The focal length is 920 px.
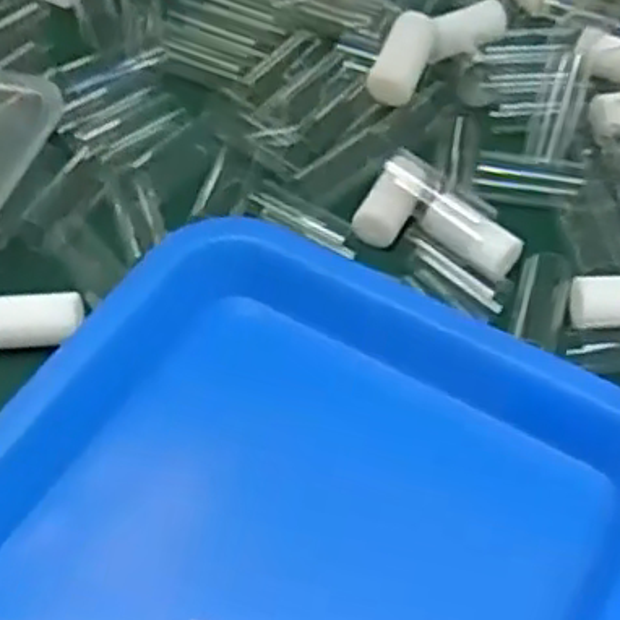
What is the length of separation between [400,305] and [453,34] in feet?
0.582

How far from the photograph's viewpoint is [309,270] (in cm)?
36.7

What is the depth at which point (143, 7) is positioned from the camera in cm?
49.3

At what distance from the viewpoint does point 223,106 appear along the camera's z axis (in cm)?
44.9

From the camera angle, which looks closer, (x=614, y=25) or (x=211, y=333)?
(x=211, y=333)

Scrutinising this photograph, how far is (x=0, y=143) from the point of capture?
16.05 inches

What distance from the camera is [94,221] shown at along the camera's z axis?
1.353 ft

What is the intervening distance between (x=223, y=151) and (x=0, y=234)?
0.103m

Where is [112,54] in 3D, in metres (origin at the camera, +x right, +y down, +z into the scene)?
(-0.093, -0.120, 0.473)

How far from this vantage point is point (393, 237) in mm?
408

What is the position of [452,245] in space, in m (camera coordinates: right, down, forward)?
(0.061, -0.026, 0.397)

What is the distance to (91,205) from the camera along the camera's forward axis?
1.361ft

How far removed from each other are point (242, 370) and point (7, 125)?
0.489 feet

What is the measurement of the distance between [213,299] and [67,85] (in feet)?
0.500

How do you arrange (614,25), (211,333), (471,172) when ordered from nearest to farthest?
(211,333), (471,172), (614,25)

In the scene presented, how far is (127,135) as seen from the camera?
434 millimetres

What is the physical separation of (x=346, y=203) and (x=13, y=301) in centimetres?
14.8

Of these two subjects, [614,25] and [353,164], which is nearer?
[353,164]

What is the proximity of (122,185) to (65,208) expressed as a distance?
0.088 feet

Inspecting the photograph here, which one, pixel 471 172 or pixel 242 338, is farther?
pixel 471 172

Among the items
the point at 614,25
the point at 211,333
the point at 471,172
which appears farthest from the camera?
the point at 614,25

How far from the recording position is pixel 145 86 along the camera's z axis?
45.3 cm

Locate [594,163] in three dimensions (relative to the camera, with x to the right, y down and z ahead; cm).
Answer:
(13.4, -6.8, 43.6)
